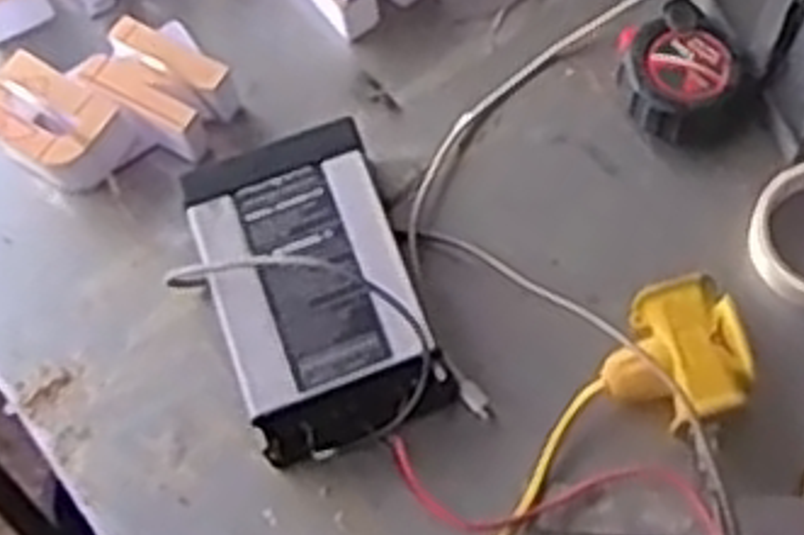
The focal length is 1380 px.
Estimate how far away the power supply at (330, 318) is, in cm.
80.6
